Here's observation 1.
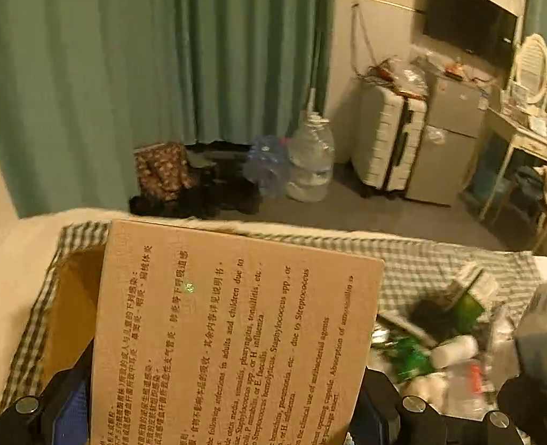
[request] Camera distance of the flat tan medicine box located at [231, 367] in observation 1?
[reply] 7.7 cm or so.
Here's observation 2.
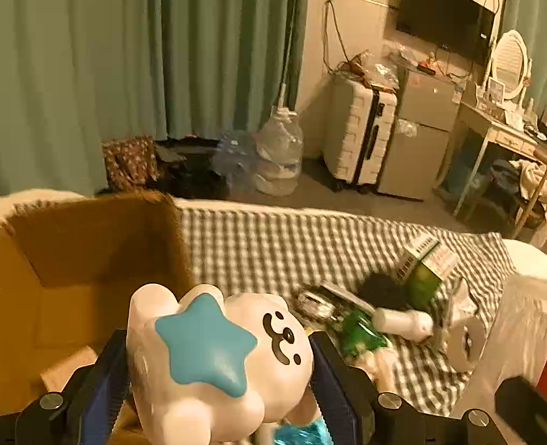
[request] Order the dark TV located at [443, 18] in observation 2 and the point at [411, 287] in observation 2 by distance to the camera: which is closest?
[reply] It's the point at [411, 287] in observation 2.
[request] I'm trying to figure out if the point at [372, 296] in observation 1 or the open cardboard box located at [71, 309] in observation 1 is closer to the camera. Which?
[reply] It's the point at [372, 296] in observation 1.
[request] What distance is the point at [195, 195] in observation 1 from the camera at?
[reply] 153.2 cm from the camera.
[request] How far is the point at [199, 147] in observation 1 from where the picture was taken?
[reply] 210.1 cm, roughly.
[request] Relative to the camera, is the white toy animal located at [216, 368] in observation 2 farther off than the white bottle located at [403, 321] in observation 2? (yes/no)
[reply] no
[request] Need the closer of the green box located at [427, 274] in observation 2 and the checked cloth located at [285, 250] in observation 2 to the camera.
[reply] The green box.
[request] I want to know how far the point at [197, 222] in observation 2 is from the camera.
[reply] Depth: 53.2 cm.
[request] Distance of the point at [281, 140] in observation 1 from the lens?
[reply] I'd estimate 182.6 cm.
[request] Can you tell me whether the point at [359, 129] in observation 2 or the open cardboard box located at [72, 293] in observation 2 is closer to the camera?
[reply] The open cardboard box located at [72, 293] in observation 2 is closest.
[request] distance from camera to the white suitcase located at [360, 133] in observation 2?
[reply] Its depth is about 166.2 cm.
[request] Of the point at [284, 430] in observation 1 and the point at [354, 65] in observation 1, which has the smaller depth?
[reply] The point at [284, 430] in observation 1.
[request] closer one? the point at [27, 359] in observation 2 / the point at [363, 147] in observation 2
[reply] It's the point at [27, 359] in observation 2.
